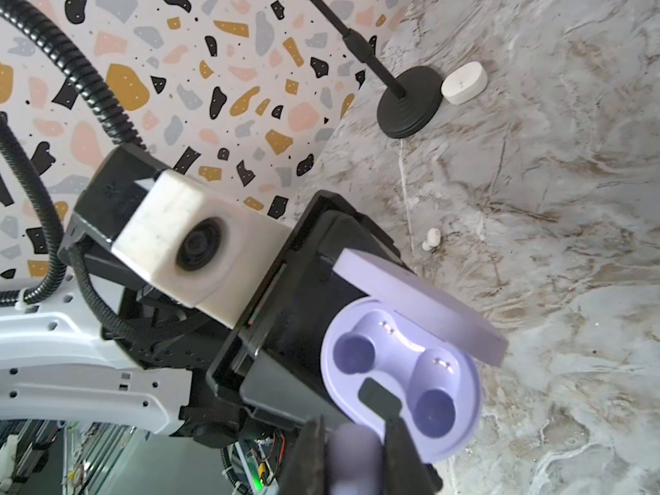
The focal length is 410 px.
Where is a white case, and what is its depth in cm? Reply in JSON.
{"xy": [463, 83], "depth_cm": 54.2}
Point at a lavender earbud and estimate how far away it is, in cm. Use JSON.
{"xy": [352, 467], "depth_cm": 8.5}
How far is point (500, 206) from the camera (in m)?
0.460
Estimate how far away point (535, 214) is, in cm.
43.0
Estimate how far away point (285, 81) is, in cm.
74.4
